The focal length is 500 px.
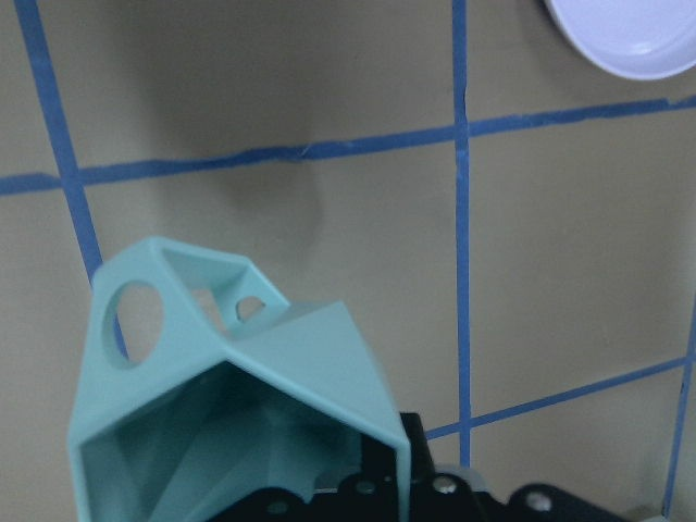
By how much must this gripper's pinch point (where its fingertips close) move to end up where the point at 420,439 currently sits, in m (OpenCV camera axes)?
(0.007, -0.008, -0.020)

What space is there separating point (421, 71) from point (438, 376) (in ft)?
0.745

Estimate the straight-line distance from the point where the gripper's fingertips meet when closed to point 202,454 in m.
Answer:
0.070

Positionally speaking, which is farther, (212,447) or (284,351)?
(212,447)

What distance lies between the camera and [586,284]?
41.5 centimetres

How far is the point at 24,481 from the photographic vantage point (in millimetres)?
324

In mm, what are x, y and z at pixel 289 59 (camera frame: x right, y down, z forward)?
(-36, -119, 294)

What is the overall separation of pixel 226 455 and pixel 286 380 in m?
0.078

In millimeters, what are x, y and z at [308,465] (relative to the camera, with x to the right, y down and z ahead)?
(-16, 78, 193)

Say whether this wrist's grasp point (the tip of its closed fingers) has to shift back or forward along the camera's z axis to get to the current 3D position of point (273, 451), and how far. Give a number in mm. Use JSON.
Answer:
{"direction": "forward", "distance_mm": 41}

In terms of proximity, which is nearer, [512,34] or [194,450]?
[194,450]

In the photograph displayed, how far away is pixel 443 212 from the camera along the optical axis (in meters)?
0.355

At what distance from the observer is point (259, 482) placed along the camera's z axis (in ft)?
0.604

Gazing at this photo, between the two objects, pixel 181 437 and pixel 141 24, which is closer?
pixel 181 437

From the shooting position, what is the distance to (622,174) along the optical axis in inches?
15.42

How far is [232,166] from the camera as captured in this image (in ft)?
0.993

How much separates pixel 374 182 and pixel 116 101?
0.158 m

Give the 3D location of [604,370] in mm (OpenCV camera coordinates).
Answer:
(227, 96, 452)

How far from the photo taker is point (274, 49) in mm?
289

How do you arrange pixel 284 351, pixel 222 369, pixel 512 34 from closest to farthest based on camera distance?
pixel 284 351 < pixel 222 369 < pixel 512 34

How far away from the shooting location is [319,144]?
0.314 metres

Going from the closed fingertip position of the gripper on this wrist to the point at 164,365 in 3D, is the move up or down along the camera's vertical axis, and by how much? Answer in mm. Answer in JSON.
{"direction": "up", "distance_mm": 31}

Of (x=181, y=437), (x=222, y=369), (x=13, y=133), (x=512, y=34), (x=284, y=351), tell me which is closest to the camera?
(x=284, y=351)

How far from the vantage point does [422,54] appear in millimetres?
316

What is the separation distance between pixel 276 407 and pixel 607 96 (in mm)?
320

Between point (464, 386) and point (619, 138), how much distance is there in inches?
8.87

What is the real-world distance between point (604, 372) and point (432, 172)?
0.260 m
